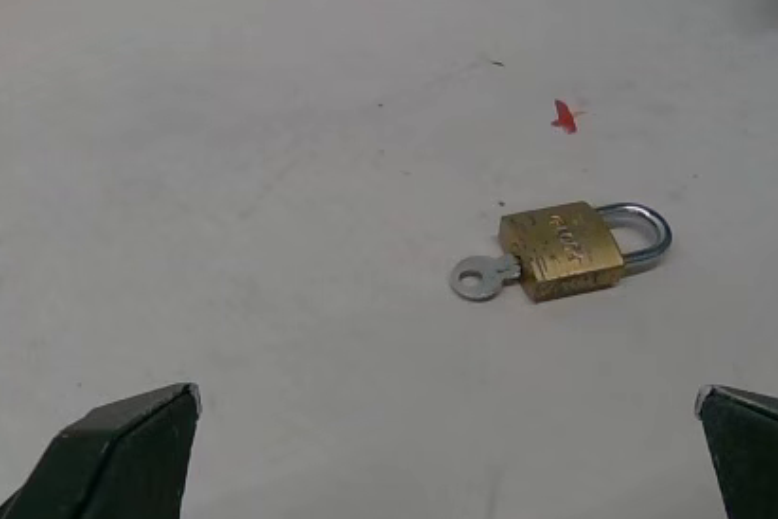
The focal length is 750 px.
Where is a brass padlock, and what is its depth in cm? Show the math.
Position in the image: (563, 249)
Endpoints: (452, 271), (670, 232)
Apparent size = sqrt((670 - 452)^2 + (271 - 232)^2) = 221 px
Actual size ≈ 5.5 cm
Distance = focal length * actual size / apparent size = 750 * 5.5 / 221 = 18.7 cm
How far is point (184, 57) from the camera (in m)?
0.229
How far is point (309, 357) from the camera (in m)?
0.159
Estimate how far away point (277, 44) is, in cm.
23.2
